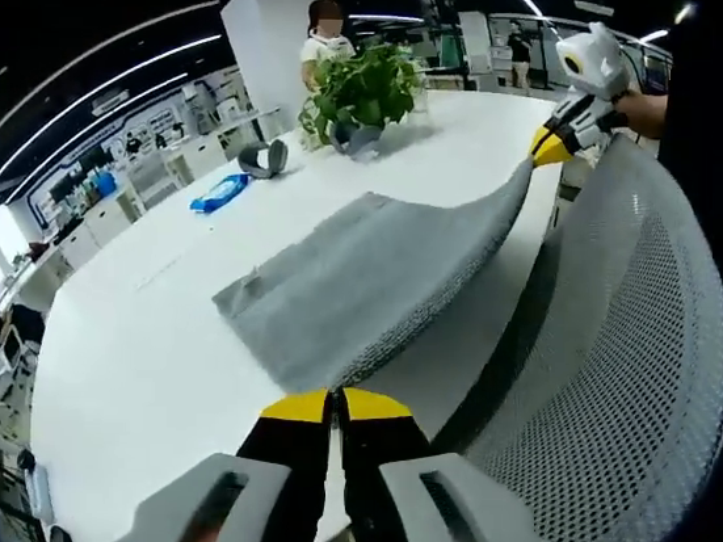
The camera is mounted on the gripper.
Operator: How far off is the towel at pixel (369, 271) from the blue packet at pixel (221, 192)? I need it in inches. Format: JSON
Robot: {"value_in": 22.2}
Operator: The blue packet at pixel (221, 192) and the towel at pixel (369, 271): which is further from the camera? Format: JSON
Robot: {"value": "blue packet"}
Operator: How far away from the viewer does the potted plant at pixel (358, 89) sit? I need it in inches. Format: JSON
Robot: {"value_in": 24.9}
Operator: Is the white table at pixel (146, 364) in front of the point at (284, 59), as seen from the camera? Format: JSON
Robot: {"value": true}
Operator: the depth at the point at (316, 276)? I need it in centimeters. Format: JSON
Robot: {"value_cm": 36.2}
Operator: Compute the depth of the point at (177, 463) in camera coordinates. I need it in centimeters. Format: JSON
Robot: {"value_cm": 19.1}
